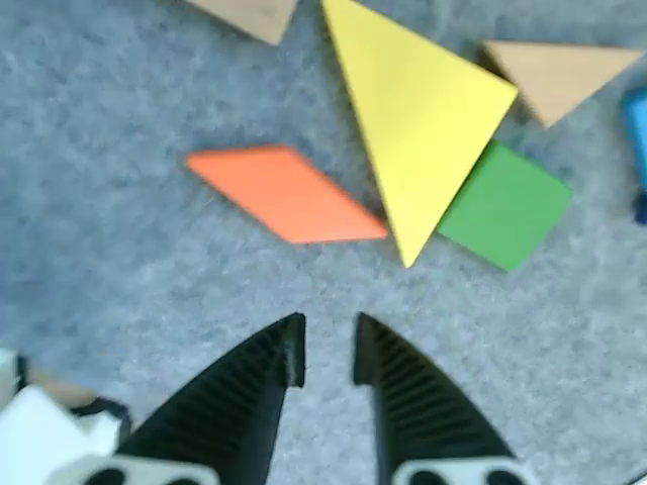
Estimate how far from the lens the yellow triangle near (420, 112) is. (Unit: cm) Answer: Looks like 14.5 cm.
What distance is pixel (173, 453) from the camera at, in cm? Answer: It's about 7.8 cm away.
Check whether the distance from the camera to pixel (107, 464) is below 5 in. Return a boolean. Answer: true
